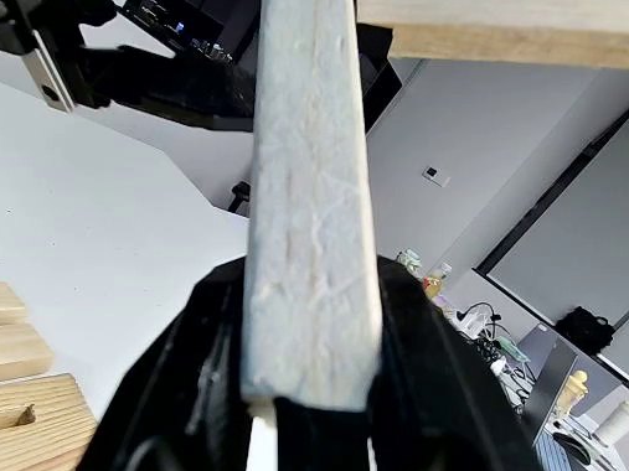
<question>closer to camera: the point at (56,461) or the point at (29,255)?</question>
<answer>the point at (56,461)</answer>
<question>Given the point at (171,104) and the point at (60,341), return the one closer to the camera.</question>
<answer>the point at (171,104)</answer>
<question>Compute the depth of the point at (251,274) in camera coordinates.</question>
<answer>~65 millimetres</answer>
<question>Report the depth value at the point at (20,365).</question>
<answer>~257 millimetres</answer>
